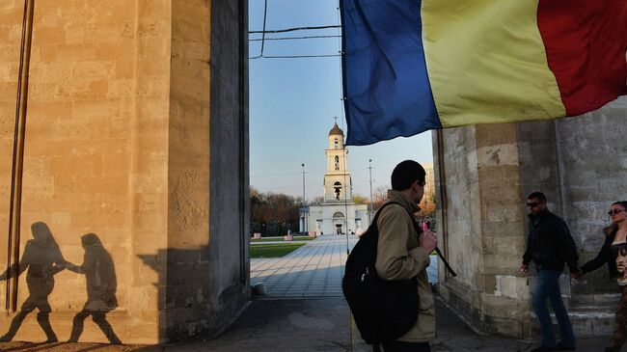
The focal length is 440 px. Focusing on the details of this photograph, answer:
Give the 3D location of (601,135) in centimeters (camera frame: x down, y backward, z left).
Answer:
(-61, -663, -434)

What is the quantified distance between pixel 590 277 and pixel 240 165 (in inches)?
255

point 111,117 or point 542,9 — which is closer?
point 542,9

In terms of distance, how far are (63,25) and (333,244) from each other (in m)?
30.6

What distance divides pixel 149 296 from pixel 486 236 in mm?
5066

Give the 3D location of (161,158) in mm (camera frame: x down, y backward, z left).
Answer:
(-260, -6605, 2279)

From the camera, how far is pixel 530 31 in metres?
3.93

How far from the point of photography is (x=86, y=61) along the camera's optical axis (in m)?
7.06

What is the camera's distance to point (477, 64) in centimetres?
395

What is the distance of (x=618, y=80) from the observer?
3.84 meters

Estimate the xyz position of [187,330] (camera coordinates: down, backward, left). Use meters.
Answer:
(2.28, -6.51, 1.86)

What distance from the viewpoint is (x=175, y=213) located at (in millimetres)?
6543

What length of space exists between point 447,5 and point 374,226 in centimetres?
241

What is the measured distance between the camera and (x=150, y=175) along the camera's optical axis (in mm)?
6609

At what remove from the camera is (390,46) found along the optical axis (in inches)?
165

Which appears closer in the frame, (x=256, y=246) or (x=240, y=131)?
(x=240, y=131)

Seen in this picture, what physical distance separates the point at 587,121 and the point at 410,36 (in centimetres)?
412

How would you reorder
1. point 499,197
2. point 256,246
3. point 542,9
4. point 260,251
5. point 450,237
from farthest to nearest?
point 256,246 > point 260,251 > point 450,237 > point 499,197 > point 542,9

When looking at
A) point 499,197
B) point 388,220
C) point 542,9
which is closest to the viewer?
point 388,220

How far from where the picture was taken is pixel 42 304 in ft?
22.0

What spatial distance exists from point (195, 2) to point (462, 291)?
6.70 meters

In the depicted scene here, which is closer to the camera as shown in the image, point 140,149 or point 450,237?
point 140,149

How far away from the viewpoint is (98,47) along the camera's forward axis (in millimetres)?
7078
